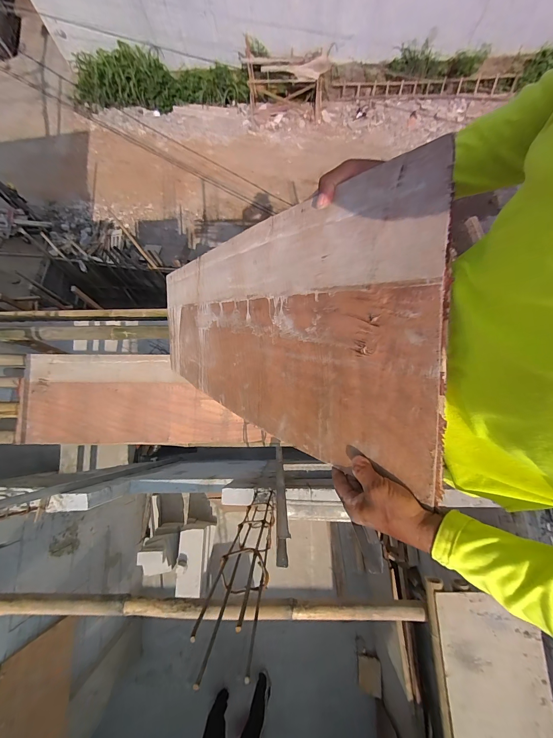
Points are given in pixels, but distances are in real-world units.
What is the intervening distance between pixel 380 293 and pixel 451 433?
0.612 feet

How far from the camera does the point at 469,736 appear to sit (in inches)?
48.31

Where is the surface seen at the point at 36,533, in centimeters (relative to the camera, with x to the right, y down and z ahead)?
(-137.0, 93.7, 169.5)

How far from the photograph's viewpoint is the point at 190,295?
93.0 cm

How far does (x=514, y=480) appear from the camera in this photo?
0.309 metres

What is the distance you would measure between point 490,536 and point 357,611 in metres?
1.373

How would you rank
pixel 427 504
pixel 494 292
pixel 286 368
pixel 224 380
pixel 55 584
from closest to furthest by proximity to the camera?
pixel 494 292, pixel 427 504, pixel 286 368, pixel 224 380, pixel 55 584

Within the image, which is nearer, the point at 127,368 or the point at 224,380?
the point at 224,380

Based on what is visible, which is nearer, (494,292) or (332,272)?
(494,292)

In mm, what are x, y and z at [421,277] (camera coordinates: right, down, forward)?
(144, -91, 295)

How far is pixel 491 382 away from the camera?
0.240 metres

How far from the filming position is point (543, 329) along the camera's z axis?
18.4 cm

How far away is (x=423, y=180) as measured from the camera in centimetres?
28.1

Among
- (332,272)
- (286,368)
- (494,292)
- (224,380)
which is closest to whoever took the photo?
(494,292)

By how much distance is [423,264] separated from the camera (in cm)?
29.2

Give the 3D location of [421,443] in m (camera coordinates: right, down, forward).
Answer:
(0.162, 0.083, 0.331)

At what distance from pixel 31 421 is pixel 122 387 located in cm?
40.2

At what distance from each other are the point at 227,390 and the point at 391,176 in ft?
1.745

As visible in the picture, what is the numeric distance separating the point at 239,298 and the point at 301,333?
0.218 metres

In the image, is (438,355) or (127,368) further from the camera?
(127,368)

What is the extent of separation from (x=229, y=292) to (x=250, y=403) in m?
0.250

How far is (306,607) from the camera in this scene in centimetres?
132.0

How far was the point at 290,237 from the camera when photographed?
455 mm
